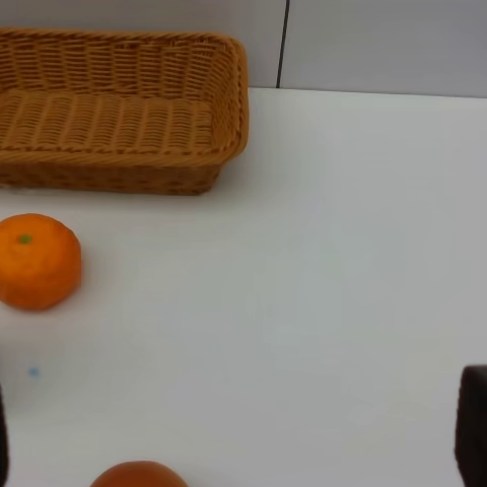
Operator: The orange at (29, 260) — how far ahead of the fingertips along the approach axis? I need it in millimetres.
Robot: 299 millimetres
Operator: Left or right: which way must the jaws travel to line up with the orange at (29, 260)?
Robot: Left
